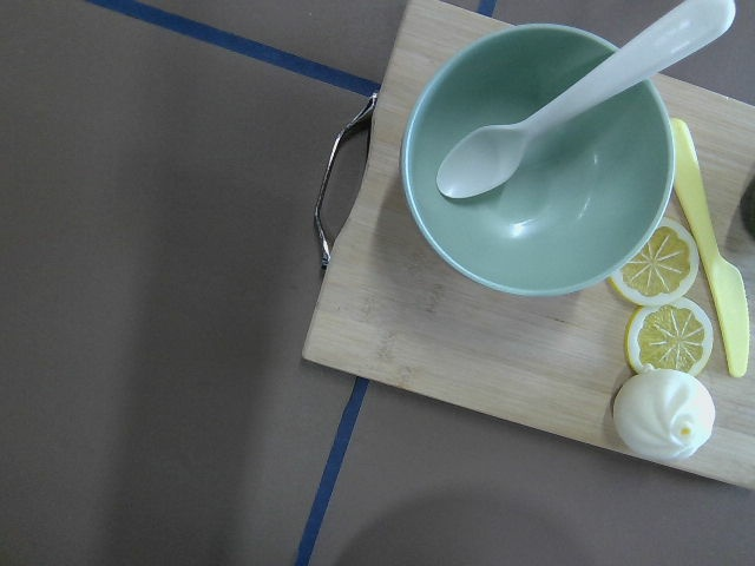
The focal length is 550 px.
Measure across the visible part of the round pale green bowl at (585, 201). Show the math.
Physical size ≈ 13.5 cm
Opposite edges: (443, 67), (632, 255)
Size in the image = sqrt((632 - 443)^2 + (255 - 67)^2) = 267 px
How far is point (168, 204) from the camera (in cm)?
34.9
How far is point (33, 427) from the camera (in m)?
0.36
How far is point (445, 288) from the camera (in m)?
0.35
